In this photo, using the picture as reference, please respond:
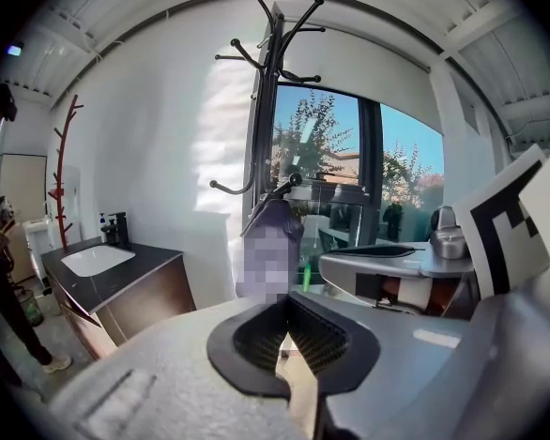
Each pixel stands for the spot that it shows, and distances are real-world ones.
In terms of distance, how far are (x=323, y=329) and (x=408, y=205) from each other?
1.291 m

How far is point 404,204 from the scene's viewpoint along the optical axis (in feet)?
2.755

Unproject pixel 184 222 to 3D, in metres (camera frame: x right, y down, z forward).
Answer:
(-0.410, 0.011, 0.587)

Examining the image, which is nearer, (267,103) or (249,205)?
(267,103)

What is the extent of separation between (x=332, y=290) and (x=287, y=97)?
4.049 feet

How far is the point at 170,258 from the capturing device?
52.3cm

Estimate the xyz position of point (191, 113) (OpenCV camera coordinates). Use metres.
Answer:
(-0.390, -0.493, 0.525)

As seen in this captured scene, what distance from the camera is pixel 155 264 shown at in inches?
18.06

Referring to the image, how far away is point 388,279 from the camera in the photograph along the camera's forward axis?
72mm

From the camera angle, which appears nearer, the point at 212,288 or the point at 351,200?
the point at 212,288

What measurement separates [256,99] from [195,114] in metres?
0.432

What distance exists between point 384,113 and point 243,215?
1.172m

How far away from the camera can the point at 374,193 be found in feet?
2.544

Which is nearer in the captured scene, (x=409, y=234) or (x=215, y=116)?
(x=215, y=116)

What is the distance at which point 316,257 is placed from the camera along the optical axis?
39.84 inches

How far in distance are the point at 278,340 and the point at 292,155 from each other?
879 millimetres

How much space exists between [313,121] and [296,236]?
888 mm

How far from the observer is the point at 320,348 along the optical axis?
66mm

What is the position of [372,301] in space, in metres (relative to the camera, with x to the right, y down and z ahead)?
(0.072, 0.061, 0.083)

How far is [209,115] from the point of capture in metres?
0.527

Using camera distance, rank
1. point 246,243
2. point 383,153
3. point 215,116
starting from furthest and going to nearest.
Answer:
point 383,153
point 215,116
point 246,243

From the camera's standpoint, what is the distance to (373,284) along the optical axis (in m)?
0.082

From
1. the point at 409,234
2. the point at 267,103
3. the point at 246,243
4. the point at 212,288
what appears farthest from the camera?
the point at 409,234
